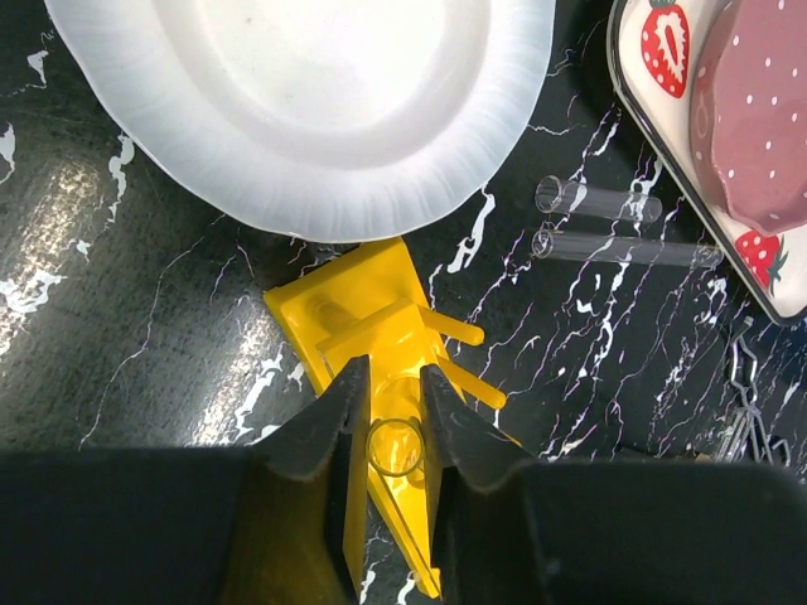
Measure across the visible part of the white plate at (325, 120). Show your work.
Real span ≈ 17.5 cm
Opposite edges: (117, 121), (527, 121)
Apparent span = 527 - 117 = 410 px
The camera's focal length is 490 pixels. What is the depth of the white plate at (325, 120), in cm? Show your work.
Distance from the camera = focal length · real span / apparent span = 490 · 17.5 / 410 = 20.9 cm
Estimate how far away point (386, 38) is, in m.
0.232
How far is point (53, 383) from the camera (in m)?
0.214
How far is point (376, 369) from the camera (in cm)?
17.8
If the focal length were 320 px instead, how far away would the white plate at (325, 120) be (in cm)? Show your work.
Distance from the camera = focal length · real span / apparent span = 320 · 17.5 / 410 = 13.7 cm
